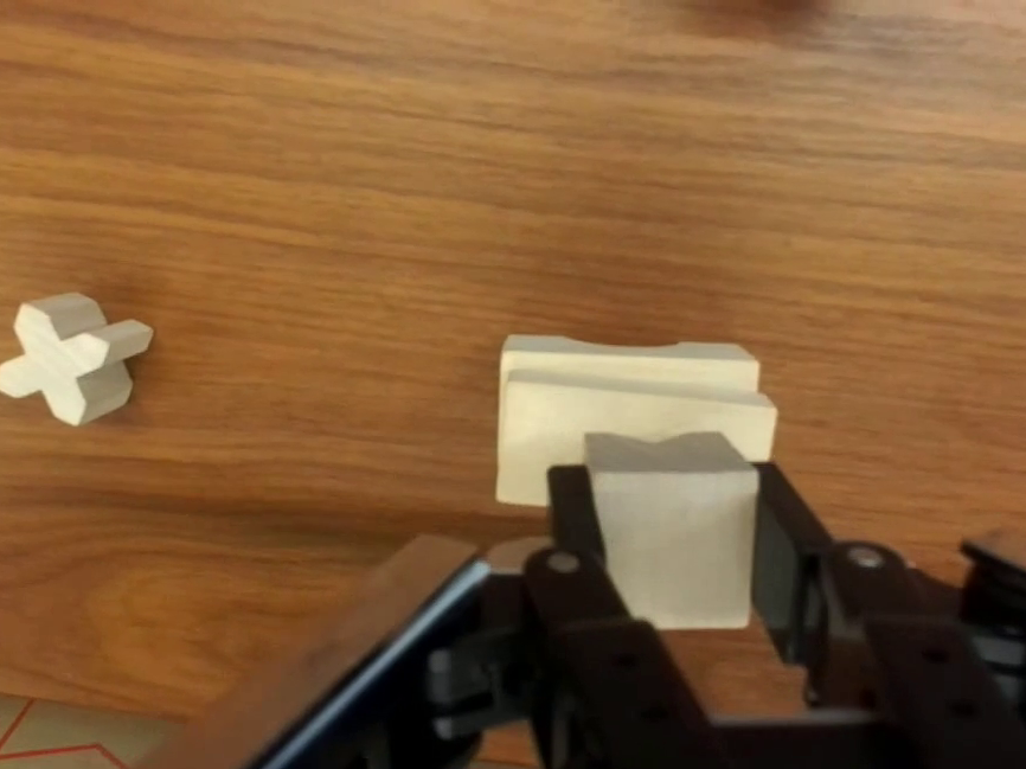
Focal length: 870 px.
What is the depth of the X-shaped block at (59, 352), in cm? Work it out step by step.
True size: about 3.3 cm
Edge pixels: (14, 331), (131, 385)
Apparent size = sqrt((131 - 14)^2 + (385 - 331)^2) = 129 px
Distance = focal length * true size / apparent size = 870 * 3.3 / 129 = 22.3 cm
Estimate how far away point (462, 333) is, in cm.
24.4
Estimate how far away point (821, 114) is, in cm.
22.3
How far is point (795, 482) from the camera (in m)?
0.250
